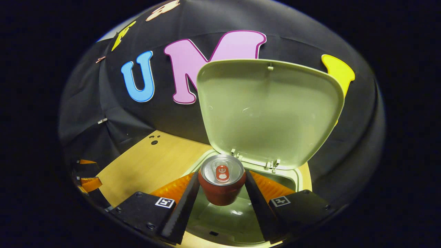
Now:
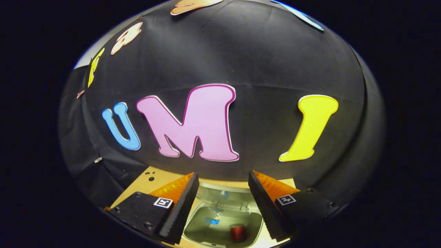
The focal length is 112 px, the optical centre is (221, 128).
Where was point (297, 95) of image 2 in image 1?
[320, 53]
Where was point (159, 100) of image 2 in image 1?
[191, 41]
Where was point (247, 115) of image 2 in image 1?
[276, 58]
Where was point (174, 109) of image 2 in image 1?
[204, 49]
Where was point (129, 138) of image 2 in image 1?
[143, 88]
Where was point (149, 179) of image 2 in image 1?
[151, 142]
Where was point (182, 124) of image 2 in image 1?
[208, 60]
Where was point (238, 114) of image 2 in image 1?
[267, 55]
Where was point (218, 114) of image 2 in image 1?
[249, 51]
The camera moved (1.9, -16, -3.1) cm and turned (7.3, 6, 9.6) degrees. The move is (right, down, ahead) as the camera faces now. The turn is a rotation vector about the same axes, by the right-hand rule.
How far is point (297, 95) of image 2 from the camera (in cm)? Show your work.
Match in image 1: (320, 53)
Lens distortion: too large to triangulate
Estimated depth: about 22.0 cm
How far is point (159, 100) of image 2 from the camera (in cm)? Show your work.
Match in image 1: (191, 41)
Lens distortion: too large to triangulate
Estimated depth: about 29.6 cm
